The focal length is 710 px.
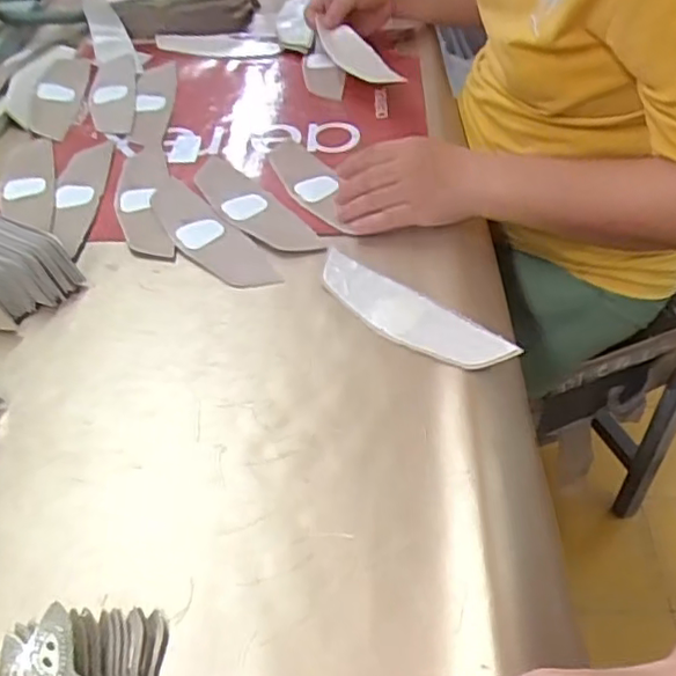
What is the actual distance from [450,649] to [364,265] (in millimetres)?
305

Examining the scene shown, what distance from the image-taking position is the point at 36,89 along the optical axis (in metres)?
0.789

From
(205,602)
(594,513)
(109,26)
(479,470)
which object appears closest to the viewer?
(205,602)

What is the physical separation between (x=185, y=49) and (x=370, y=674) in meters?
0.776

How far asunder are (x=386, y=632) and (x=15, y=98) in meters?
0.690

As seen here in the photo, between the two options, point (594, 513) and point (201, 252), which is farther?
point (594, 513)

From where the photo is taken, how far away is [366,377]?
0.503 m

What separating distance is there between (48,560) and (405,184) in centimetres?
37.4

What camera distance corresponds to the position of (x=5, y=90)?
0.785 meters

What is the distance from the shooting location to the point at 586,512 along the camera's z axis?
3.918 feet

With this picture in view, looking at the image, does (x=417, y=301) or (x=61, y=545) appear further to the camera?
(x=417, y=301)

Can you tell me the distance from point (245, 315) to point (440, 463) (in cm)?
19.7

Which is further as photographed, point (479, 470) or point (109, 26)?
point (109, 26)

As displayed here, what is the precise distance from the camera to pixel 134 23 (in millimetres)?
901

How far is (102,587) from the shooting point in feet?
1.329

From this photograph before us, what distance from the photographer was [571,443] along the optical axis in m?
1.010

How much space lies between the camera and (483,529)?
1.384ft

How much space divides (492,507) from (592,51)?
0.377 meters

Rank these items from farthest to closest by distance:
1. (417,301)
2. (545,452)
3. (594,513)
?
(594,513)
(545,452)
(417,301)

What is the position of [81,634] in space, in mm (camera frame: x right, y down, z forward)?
(-130, 151, 360)

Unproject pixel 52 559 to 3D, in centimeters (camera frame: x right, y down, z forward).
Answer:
(-16.8, 13.0, 41.7)

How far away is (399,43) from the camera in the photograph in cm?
85.8

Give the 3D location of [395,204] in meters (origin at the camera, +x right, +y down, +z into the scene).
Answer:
(0.047, -0.110, 0.584)
